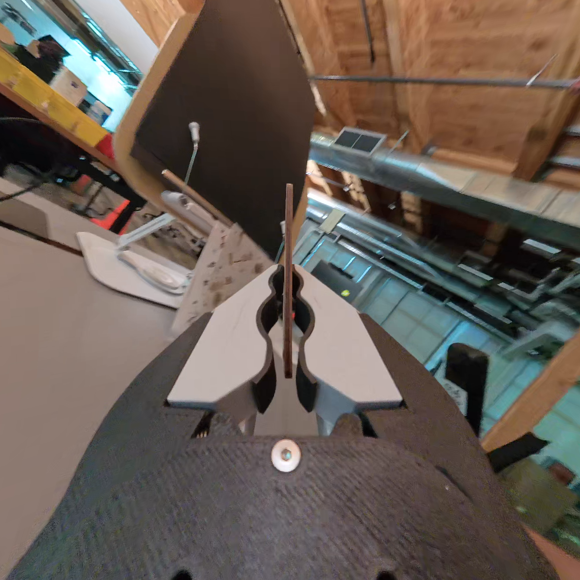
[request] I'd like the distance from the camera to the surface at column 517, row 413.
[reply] 2.1 metres
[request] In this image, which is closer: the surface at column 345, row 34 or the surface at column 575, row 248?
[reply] the surface at column 575, row 248
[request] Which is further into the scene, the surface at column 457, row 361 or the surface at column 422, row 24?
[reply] the surface at column 422, row 24
